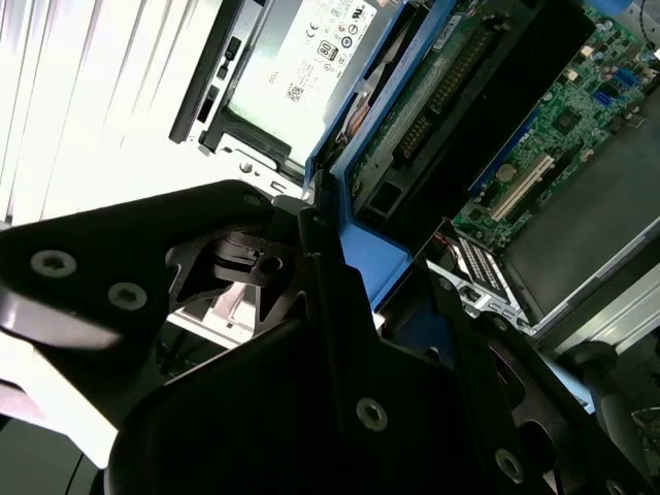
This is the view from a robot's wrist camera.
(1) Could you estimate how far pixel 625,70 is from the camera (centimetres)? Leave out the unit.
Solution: 38.2
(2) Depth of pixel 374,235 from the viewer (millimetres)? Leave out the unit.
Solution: 132
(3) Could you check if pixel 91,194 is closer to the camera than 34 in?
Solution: Yes.
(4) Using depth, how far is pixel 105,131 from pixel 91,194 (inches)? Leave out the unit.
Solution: 3.5
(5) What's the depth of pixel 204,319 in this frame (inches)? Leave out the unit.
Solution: 23.2
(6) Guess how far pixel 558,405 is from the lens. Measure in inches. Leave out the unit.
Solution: 3.9
